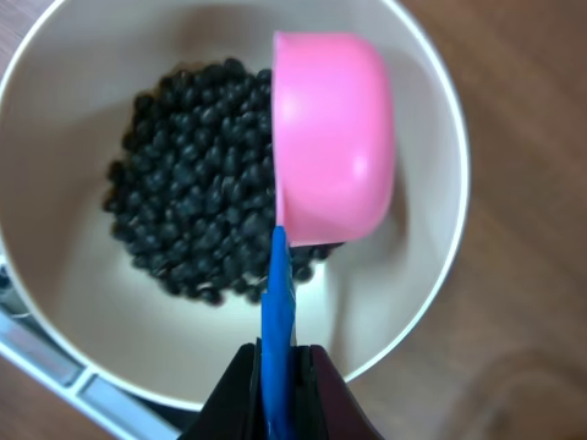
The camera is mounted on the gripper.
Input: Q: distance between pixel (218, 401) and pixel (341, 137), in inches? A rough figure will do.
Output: Estimated: 3in.
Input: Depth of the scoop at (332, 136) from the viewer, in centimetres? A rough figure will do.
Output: I'd estimate 12cm.
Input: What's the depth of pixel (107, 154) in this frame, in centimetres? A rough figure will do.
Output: It's about 18cm away.
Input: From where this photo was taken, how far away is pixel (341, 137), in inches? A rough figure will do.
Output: It's 5in away.
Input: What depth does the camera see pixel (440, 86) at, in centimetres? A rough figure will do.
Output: Approximately 15cm.
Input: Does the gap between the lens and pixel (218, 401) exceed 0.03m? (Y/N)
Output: Y
